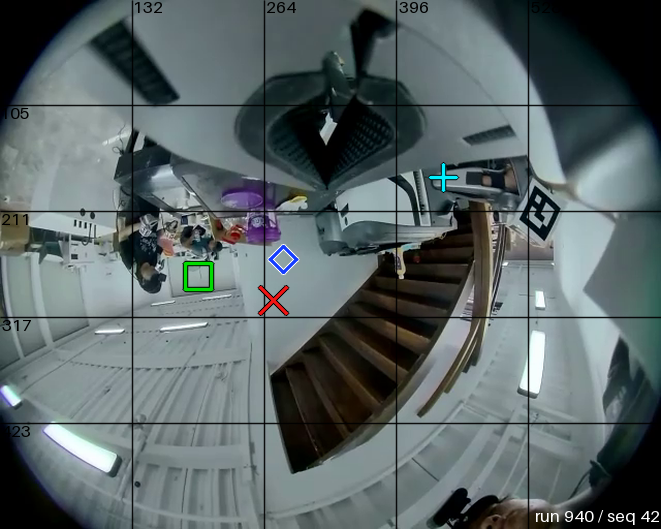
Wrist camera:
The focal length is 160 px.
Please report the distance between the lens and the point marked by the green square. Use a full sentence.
From where the picture was taken, the point marked by the green square is about 411 cm away.
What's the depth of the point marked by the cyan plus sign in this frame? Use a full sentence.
The point marked by the cyan plus sign sits 17 cm from the camera.
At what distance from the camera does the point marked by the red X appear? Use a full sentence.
As far as I can tell, the point marked by the red X is 174 cm from the camera.
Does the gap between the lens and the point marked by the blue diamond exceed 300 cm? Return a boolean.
false
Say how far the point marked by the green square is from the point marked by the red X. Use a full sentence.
In the real scene, the point marked by the green square and the point marked by the red X are separated by 413 cm, point to point.
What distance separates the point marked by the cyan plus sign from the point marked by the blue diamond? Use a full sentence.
A string stretched from the point marked by the cyan plus sign to the point marked by the blue diamond would measure 173 cm.
